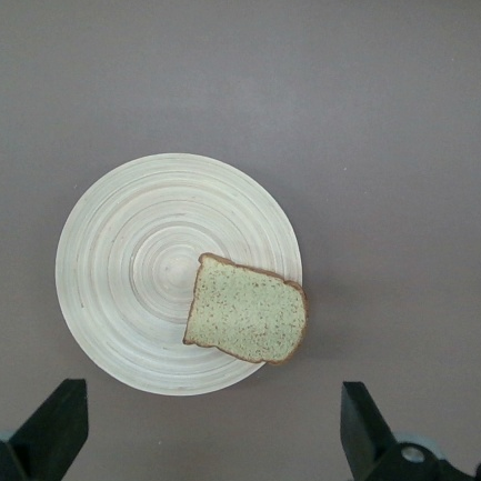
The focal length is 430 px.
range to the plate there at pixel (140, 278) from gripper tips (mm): 404
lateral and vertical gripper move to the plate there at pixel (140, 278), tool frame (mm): left by 122, down by 37
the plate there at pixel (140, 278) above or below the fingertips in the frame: above
